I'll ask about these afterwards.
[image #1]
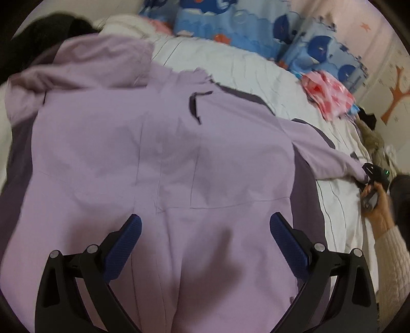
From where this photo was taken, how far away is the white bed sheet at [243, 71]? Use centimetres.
52.5

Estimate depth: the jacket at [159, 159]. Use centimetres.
17.1

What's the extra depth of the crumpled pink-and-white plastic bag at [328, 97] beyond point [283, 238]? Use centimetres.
44.2

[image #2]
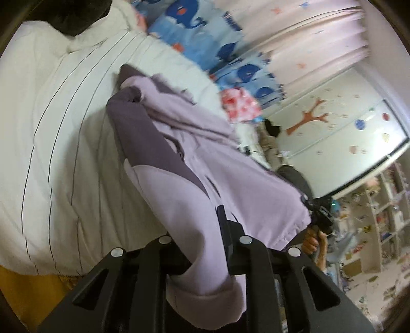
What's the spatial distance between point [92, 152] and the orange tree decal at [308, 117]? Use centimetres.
203.0

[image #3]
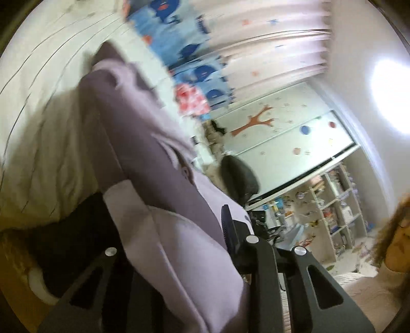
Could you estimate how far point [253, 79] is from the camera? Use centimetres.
152.6

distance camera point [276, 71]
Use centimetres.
144.0

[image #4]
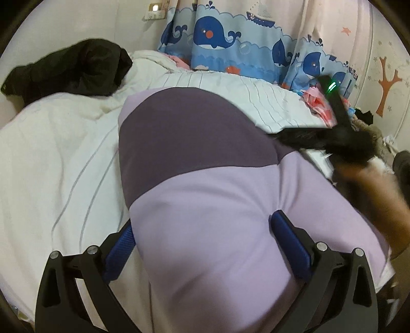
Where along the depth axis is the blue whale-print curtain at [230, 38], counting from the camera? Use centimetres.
72.7

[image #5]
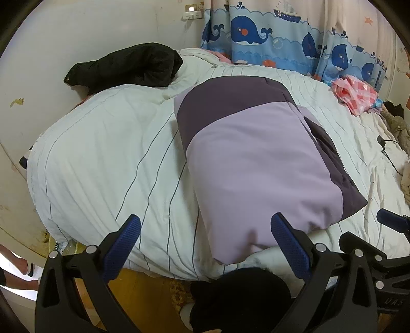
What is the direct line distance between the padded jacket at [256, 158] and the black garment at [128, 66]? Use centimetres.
56.2

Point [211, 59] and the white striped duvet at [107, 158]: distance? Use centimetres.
92.7

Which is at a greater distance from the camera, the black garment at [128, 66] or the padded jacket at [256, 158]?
black garment

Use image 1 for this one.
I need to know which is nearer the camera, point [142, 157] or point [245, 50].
point [142, 157]

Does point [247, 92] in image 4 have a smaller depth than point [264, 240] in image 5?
No.

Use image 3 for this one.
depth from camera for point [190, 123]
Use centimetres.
118.8

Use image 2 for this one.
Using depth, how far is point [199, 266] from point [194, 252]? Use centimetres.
1.0

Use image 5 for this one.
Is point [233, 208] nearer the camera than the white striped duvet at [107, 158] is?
Yes.

